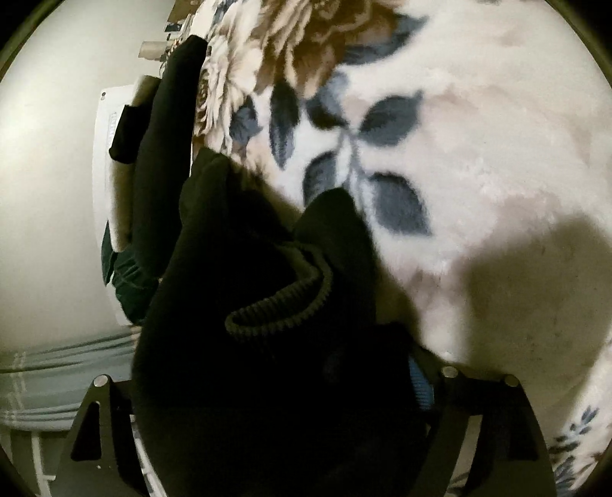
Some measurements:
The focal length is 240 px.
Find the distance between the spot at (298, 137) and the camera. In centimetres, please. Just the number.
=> 9.3
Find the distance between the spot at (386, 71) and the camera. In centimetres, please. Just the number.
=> 5.4
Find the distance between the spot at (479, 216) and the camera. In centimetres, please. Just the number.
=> 4.5
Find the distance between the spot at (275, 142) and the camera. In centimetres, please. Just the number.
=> 10.7
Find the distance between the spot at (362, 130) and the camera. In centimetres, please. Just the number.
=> 6.7
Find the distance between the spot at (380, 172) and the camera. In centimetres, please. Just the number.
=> 6.6
